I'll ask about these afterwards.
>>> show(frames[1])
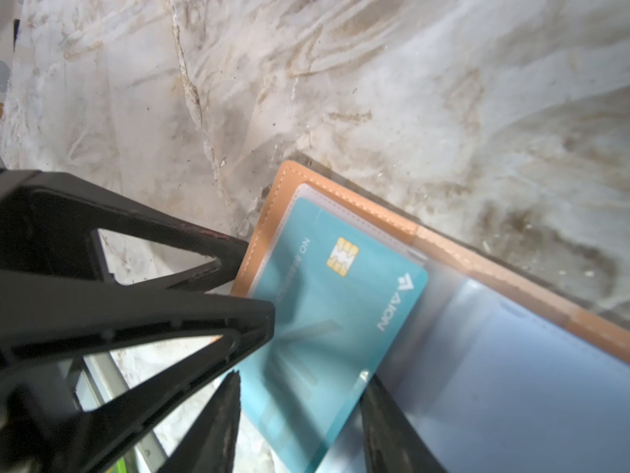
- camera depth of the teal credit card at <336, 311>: 9.4 cm
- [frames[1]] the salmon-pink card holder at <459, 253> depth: 8.7 cm
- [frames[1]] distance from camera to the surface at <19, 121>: 28.9 cm
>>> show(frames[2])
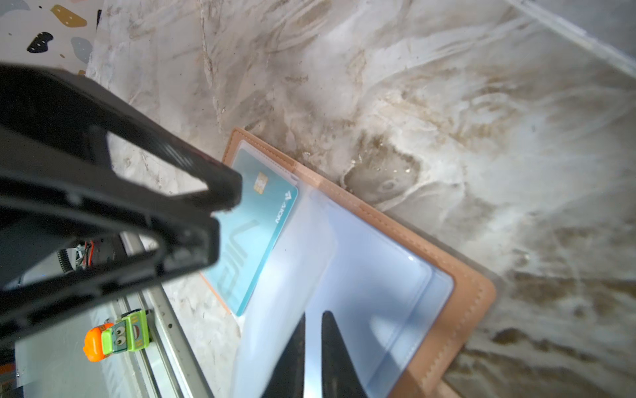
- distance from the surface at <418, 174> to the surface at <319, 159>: 5.1 cm
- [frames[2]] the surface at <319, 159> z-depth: 12.4 cm
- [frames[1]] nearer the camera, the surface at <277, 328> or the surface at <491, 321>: The surface at <491, 321>
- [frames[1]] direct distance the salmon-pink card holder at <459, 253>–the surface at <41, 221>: 13.8 cm
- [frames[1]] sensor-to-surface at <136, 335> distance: 6.3 cm
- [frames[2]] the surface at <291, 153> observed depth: 13.4 cm
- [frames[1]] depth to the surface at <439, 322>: 8.6 cm
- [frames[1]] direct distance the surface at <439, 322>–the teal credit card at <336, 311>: 3.3 cm
